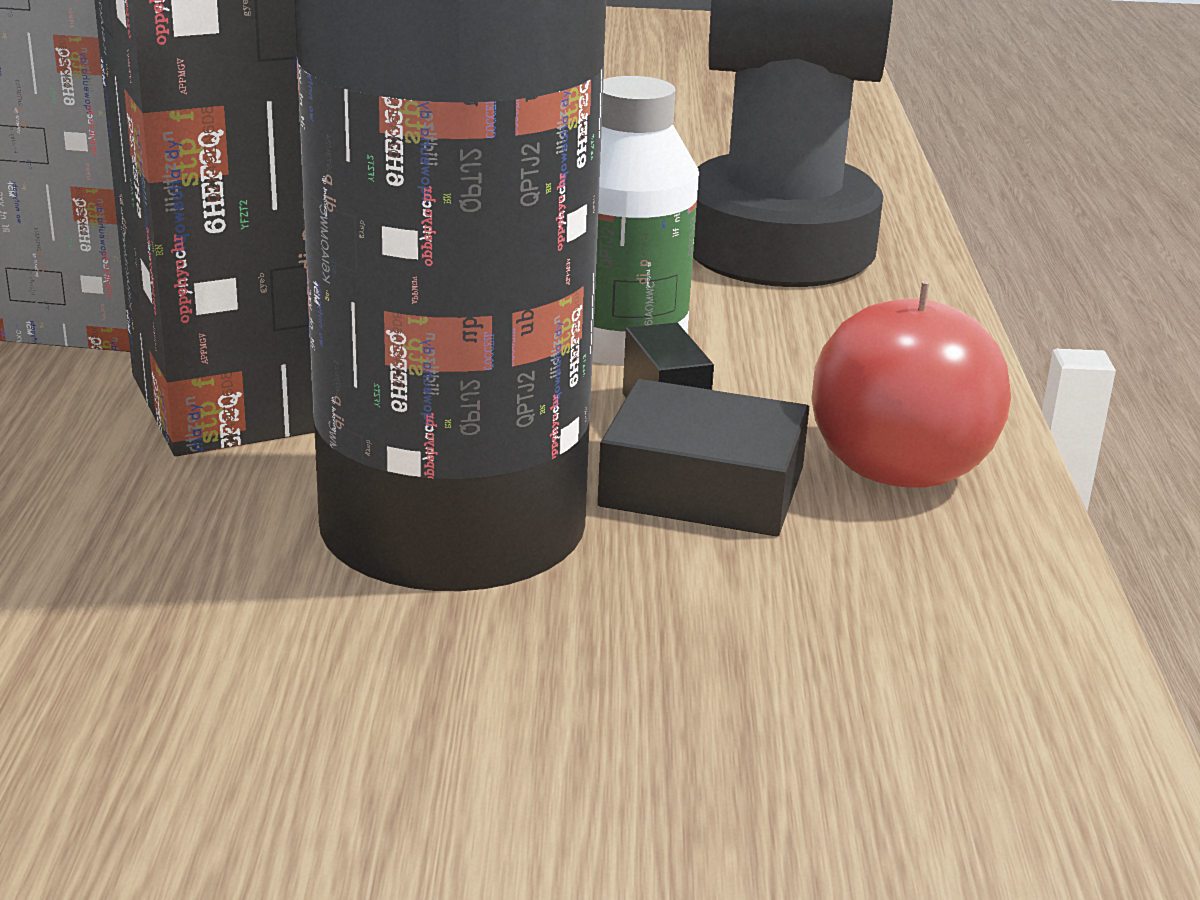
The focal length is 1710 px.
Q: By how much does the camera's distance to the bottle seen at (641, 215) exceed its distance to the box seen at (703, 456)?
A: About 8.7 centimeters
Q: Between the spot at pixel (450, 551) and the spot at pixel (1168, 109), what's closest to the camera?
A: The spot at pixel (450, 551)
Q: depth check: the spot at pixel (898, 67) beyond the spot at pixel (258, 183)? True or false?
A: True
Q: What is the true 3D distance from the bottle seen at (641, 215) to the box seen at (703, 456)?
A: About 12.7 centimeters
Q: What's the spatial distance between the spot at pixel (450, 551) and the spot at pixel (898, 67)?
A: About 409.7 centimeters
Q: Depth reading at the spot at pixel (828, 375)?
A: About 57.9 centimeters
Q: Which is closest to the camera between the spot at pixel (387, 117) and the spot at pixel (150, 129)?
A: The spot at pixel (387, 117)
